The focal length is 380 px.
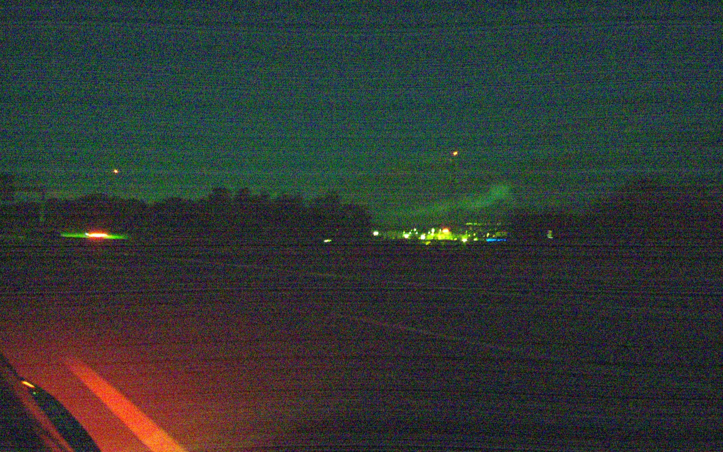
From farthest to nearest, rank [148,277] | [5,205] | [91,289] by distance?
[5,205] > [148,277] > [91,289]

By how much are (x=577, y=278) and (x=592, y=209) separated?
80.1 feet

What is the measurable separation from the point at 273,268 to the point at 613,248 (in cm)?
2061

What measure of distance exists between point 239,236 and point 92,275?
4817 centimetres

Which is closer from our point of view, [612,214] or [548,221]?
[612,214]

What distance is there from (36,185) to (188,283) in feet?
189

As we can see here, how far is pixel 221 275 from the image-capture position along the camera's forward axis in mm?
13662

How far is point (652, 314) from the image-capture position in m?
6.65

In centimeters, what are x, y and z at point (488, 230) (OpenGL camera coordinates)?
(1518, -65, -4287)

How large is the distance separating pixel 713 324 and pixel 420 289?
5.50 metres

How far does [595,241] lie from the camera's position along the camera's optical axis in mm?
27230

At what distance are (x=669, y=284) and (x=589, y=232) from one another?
900 inches

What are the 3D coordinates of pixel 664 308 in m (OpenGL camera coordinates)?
(5.91, -1.56, -7.20)

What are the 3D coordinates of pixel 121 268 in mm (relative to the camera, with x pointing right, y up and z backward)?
(-10687, -1951, -17114)

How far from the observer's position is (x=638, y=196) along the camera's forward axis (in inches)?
982

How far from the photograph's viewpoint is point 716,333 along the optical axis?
5.39 m

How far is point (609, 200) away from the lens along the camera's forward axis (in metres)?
28.9

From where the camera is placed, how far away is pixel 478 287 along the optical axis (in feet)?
33.3

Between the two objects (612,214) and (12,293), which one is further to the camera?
(612,214)

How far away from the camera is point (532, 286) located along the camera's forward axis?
966cm

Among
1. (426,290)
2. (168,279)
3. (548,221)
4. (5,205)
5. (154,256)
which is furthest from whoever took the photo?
(5,205)

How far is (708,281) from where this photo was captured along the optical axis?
760 cm

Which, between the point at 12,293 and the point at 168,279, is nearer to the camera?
the point at 12,293
